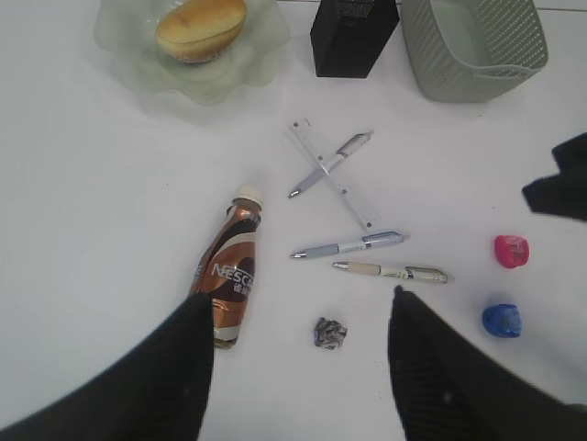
**Question:** Tell me the distance between the camera and point <320, 307>. Measure in mm.
**Answer:** ~496 mm

**Question:** Verify: point <303, 360> has smaller depth from the camera than point <49, 423>.
**Answer:** no

**Question:** How far apart are point <303, 360> and point <310, 200> in real space, point to point in mm?
**Answer:** ~180 mm

